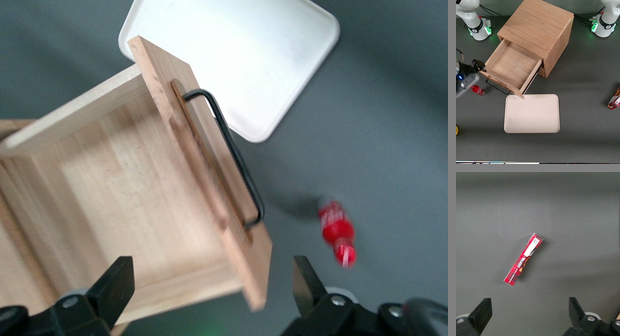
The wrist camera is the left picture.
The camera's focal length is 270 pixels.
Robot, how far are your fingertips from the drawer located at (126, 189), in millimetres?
262 millimetres.
